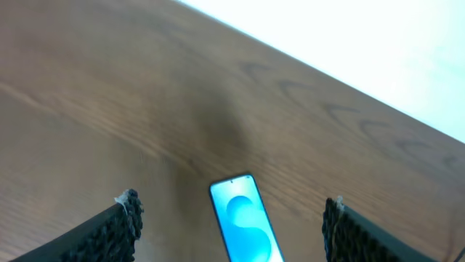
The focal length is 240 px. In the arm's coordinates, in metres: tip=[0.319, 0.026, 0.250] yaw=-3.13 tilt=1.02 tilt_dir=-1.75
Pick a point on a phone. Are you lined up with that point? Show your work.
Phone: at (249, 239)
Going straight down, the gripper lands at: (174, 253)
Error right in the picture ~ 0.099 m
Error up in the picture ~ 0.020 m
Picture right, in the arm's axes = (cos(yaw), sin(yaw)) = (cos(-3.13), sin(-3.13)) = (-1.000, -0.012)
Picture up, in the arm's axes = (-sin(yaw), cos(yaw)) = (0.012, -1.000)
Move = error right * picture right + error up * picture up = 0.099 * (-1.000, -0.012) + 0.020 * (0.012, -1.000) = (-0.099, -0.021) m
Goal = tip + move = (0.319, 0.026) + (-0.099, -0.021) = (0.220, 0.005) m
Length of the move = sqrt((-0.099)**2 + (-0.021)**2) = 0.101 m
Lined up (within 0.02 m)? 0.101 >= 0.02, so no
